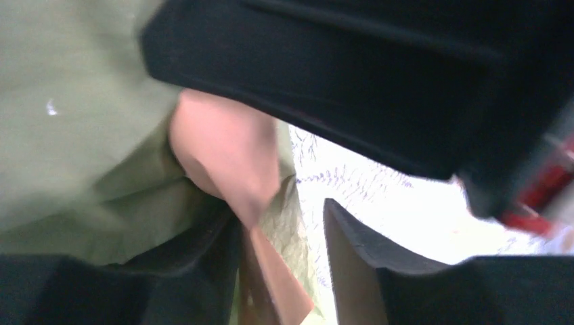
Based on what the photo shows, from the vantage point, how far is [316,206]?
17.2cm

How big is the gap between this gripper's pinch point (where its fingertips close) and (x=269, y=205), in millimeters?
12

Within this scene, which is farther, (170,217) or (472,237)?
(472,237)

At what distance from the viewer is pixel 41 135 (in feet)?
0.328

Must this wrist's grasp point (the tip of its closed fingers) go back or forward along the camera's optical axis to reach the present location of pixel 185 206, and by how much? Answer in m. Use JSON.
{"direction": "back", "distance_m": 0.019}

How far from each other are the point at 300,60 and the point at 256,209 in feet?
0.214

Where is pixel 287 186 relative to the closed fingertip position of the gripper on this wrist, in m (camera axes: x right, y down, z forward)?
(0.002, -0.007, 0.011)

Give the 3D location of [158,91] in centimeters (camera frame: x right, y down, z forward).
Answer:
(-4.8, -2.7, 10.6)

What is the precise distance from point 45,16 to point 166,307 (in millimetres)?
104

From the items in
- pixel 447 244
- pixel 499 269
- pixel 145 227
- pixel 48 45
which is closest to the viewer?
pixel 499 269

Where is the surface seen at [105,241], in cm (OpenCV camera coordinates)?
(-7.7, 3.2, 12.1)

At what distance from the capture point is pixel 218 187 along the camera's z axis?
0.107 m

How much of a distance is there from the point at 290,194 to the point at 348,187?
0.039 meters

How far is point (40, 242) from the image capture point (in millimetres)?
109

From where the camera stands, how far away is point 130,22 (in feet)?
0.337

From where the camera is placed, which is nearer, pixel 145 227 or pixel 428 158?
pixel 428 158

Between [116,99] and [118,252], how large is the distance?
0.213ft

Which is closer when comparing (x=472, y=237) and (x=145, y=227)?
(x=145, y=227)

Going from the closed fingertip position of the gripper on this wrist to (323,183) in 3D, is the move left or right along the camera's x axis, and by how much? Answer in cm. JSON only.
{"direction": "right", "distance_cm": 2.2}

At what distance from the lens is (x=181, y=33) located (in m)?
0.077

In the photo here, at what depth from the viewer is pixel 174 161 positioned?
0.119 meters

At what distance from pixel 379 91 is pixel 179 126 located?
7.1cm

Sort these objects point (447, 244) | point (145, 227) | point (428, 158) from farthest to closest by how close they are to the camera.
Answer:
point (447, 244) > point (145, 227) > point (428, 158)

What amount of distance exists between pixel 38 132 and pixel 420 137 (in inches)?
4.77

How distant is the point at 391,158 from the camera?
63 millimetres

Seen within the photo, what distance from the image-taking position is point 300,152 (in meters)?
0.157

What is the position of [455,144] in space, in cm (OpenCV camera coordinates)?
(3.4, -0.4, 5.9)
